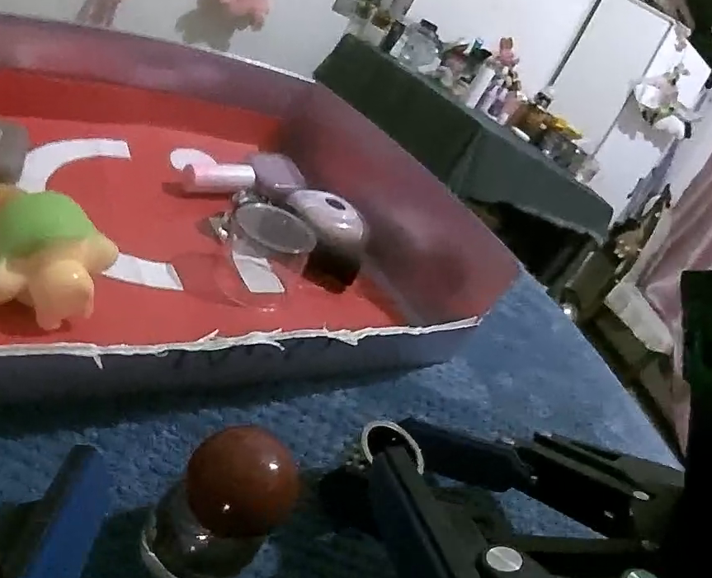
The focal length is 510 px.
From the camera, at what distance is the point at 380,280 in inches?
12.45

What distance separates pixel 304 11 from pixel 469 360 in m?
1.526

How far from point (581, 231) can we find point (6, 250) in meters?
2.186

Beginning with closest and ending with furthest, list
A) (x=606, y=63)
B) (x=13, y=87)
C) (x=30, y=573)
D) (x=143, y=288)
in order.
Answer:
(x=30, y=573) < (x=143, y=288) < (x=13, y=87) < (x=606, y=63)

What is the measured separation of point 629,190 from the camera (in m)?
2.324

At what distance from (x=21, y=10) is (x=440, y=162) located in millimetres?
1199

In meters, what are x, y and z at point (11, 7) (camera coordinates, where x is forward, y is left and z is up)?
(0.967, 0.842, 0.783)

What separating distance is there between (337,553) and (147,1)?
148.3cm

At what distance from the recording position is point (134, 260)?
210 mm

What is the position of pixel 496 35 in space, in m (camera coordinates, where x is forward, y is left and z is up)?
(1.950, -0.654, 1.076)

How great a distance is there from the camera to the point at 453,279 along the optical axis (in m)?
0.288

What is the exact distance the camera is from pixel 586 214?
6.388 ft

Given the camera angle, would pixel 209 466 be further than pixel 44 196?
No

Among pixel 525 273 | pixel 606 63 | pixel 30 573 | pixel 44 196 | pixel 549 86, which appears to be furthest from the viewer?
pixel 549 86

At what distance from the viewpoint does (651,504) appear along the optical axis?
0.150 meters

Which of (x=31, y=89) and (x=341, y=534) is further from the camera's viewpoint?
(x=31, y=89)

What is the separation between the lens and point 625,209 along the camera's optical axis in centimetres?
240.4

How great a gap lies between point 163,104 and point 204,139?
0.132 feet

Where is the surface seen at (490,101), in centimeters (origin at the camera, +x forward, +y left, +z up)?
(179.9, -53.4, 70.1)

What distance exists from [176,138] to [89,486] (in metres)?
0.279

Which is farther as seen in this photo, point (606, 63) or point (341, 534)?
point (606, 63)

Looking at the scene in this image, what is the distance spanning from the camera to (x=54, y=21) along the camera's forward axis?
22.8cm

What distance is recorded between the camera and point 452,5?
1.744m
